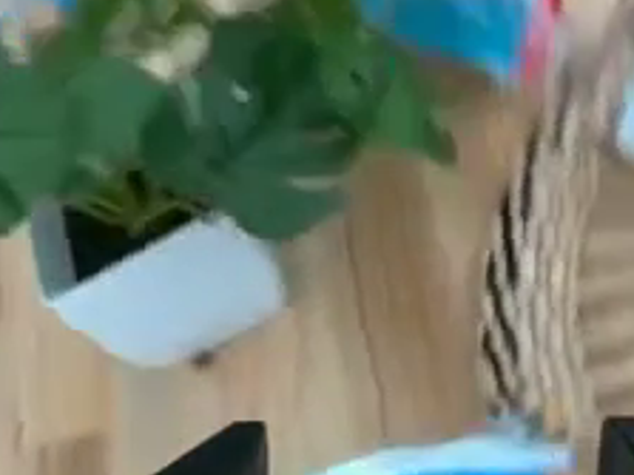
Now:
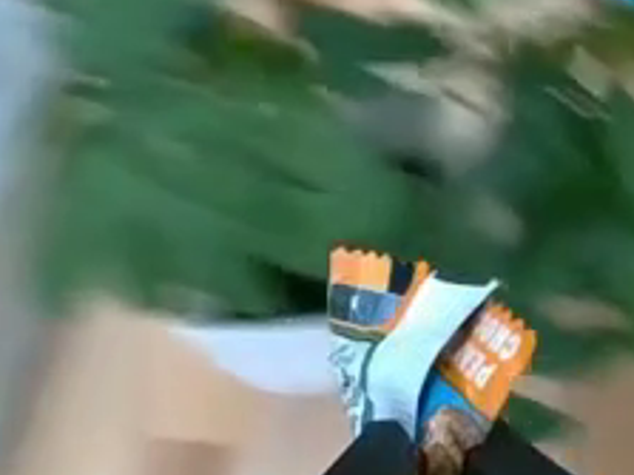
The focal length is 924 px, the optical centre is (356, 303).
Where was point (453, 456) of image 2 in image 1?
on the gripper
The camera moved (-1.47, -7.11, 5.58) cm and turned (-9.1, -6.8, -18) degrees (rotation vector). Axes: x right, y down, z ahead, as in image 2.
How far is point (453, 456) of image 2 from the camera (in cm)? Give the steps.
In image 1: it moves with the camera, so can't triangulate
Depth ≈ 9.8 cm
